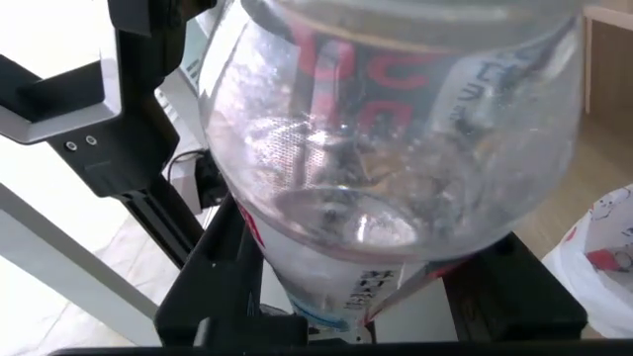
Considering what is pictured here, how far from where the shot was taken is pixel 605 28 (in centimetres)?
64.3
